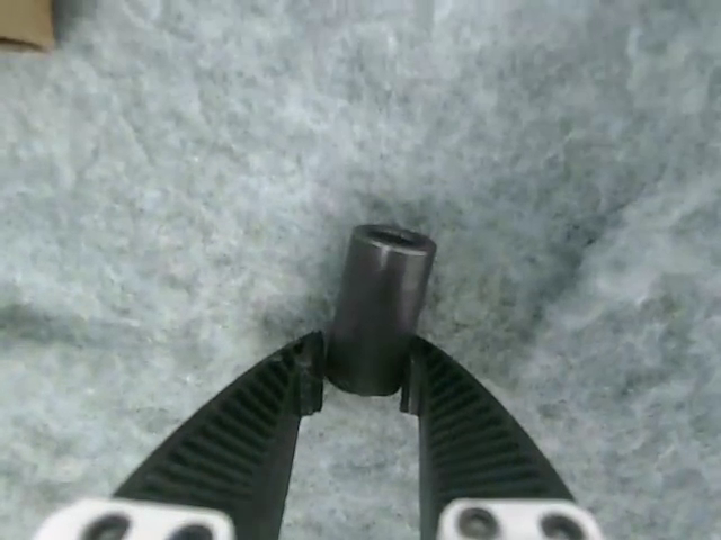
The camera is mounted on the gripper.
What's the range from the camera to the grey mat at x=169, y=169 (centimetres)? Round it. Around 11 cm.
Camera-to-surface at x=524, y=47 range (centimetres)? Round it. Around 10 cm.
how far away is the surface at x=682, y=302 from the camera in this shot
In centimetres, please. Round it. Around 12 cm.
